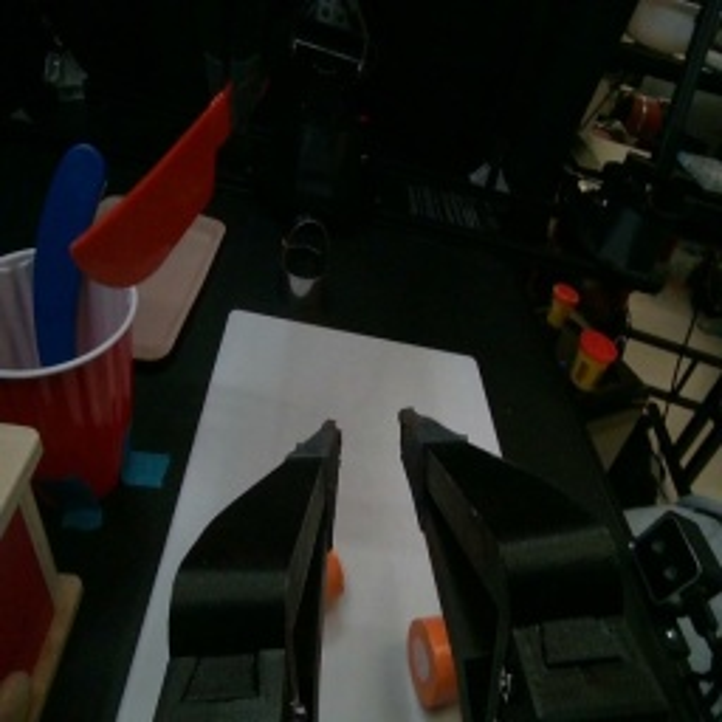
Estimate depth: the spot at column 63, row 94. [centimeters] Looks like 63 cm.
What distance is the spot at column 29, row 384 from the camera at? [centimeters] Depth: 21 cm.
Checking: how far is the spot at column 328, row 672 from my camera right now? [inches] The depth is 10 in.
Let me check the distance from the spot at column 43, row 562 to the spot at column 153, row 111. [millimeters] Close to 602 mm.
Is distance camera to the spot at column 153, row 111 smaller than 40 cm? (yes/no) No.
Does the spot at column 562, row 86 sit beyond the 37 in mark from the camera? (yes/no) No.
